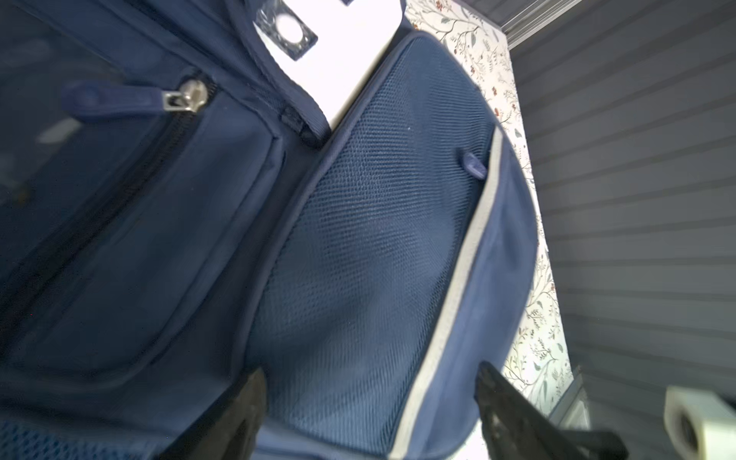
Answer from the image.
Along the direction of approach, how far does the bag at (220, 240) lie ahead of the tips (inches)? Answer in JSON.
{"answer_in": 1.3}
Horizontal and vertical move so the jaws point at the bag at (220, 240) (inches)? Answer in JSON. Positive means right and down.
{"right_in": -2.4, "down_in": -1.4}
